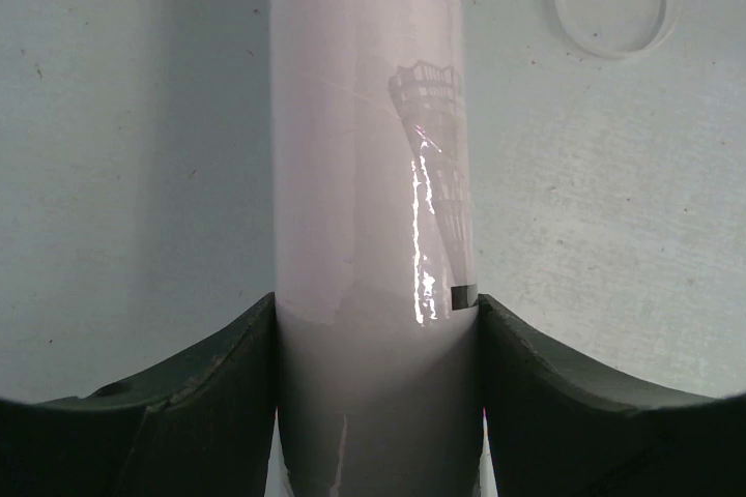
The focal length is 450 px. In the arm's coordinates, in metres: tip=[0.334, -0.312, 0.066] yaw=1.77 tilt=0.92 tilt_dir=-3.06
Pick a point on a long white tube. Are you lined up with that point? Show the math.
Long white tube: at (379, 413)
Where the gripper would land if lowered straight down: (381, 303)
Offset right in the image ≈ -0.006 m
Offset up in the image ≈ -0.022 m
Image right, in the arm's axes = (cos(yaw), sin(yaw)) = (cos(1.77), sin(1.77)) = (-0.198, 0.980)
Image up, in the arm's axes = (-sin(yaw), cos(yaw)) = (-0.980, -0.198)
Move = offset right · image right + offset up · image up = -0.006 · (-0.198, 0.980) + (-0.022) · (-0.980, -0.198) = (0.023, -0.002) m
Goal = tip + move = (0.334, -0.312) + (0.023, -0.002) = (0.357, -0.314) m
Distance to move = √(0.023² + (-0.002)²) = 0.023 m
Lined up (within 0.02 m)? 0.023 ≥ 0.02, so no
